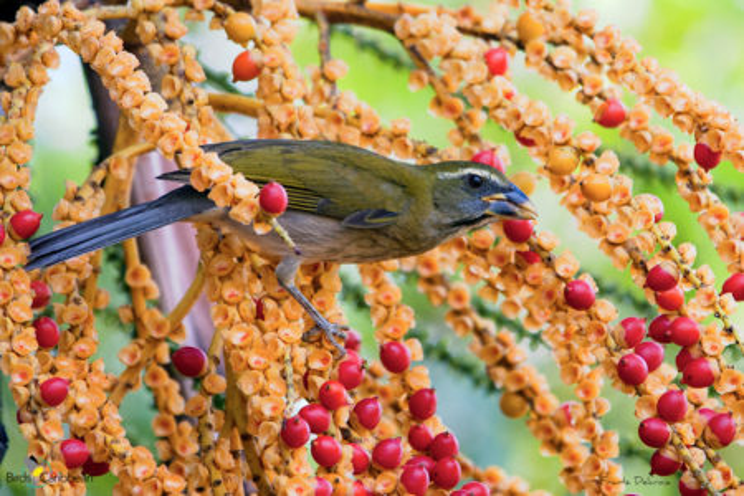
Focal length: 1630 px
**Question:** Give the 3D distance separating the bird seen at (319, 209) and the spot at (465, 58).
**Answer:** Looks like 8.8cm.

**Question:** How far away from the viewer does the bird seen at (319, 209) sit?
**Answer:** Somewhere near 69.0cm.

**Question:** farther from camera: the spot at (177, 243) than the spot at (151, 346)? Reply YES or NO.
**Answer:** YES.

**Question:** Please tell me the depth of the spot at (465, 58) as seen from the camera.
**Answer:** About 66.8cm.

